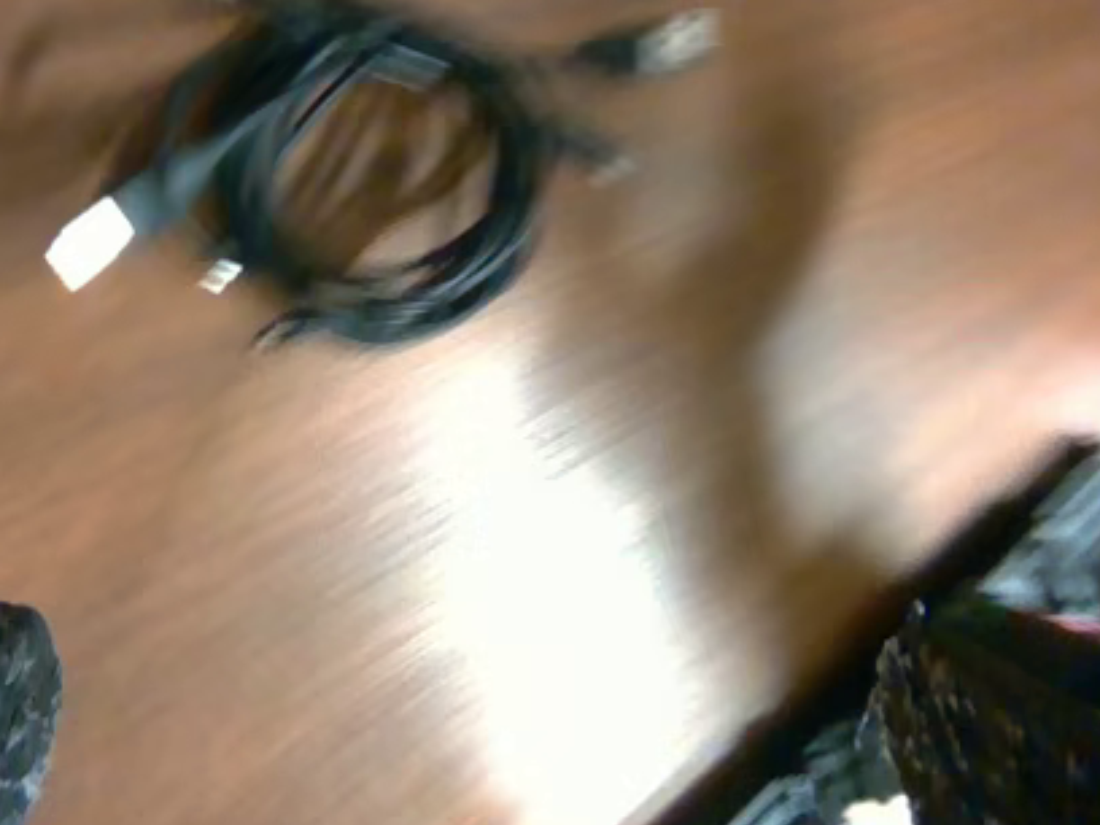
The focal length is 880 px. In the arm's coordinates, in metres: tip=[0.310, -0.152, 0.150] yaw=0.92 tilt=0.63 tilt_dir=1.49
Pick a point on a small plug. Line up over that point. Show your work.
Small plug: pixel (653, 47)
Going straight down, the gripper lands at: (160, 407)
Error right in the image ≈ 0.173 m
Error up in the image ≈ 0.115 m
Image right, in the arm's axes = (cos(yaw), sin(yaw)) = (cos(0.92), sin(0.92)) = (0.606, 0.796)
Image up, in the arm's axes = (-sin(yaw), cos(yaw)) = (-0.796, 0.606)
Move = error right · image right + error up · image up = 0.173 · (0.606, 0.796) + 0.115 · (-0.796, 0.606) = (0.013, 0.207) m
Target = tip + move = (0.310, -0.152) + (0.013, 0.207) = (0.323, 0.055) m
Length of the move = √(0.013² + 0.207²) = 0.207 m
Lined up already (within 0.02 m)? 0.207 ≥ 0.02, so no
